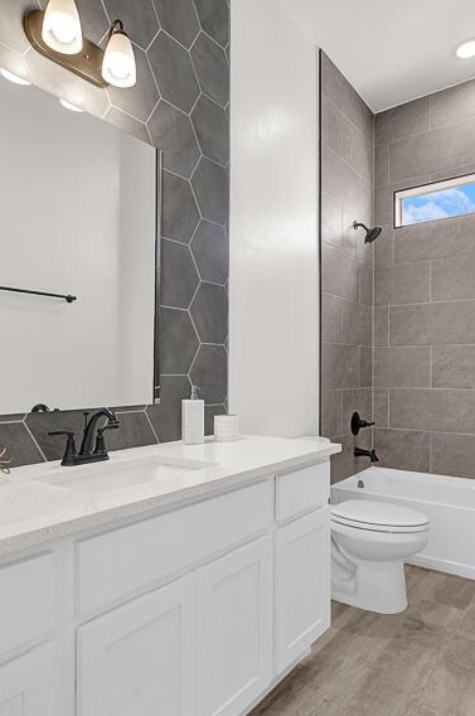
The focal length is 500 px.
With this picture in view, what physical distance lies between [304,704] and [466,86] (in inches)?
142

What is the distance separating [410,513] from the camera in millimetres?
2447

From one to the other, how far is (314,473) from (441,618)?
113 centimetres

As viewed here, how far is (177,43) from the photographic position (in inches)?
77.0

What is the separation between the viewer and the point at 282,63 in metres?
2.63

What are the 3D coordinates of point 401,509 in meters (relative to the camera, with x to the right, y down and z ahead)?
(0.82, 0.76, 2.50)

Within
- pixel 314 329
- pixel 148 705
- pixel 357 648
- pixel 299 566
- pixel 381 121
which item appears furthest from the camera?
pixel 381 121

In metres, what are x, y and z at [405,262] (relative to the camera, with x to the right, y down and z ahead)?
(1.20, -0.68, 3.51)

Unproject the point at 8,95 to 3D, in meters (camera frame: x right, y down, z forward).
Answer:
(-0.64, -0.74, 1.38)

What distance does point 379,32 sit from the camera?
2798 mm

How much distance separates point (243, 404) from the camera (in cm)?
233

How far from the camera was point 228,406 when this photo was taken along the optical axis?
2232mm

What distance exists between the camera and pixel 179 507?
1.23m

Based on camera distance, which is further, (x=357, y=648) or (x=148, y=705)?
(x=357, y=648)

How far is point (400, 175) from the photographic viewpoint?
3.54 meters

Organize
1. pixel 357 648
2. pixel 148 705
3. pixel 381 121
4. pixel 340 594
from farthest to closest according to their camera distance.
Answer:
pixel 381 121 → pixel 340 594 → pixel 357 648 → pixel 148 705

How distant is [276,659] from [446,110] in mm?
3414

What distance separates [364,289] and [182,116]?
6.54ft

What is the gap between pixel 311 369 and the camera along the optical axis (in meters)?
2.89

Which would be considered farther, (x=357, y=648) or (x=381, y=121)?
(x=381, y=121)

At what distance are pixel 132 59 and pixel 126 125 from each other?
0.21 metres

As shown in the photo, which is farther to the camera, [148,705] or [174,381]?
[174,381]

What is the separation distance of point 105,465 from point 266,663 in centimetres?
79
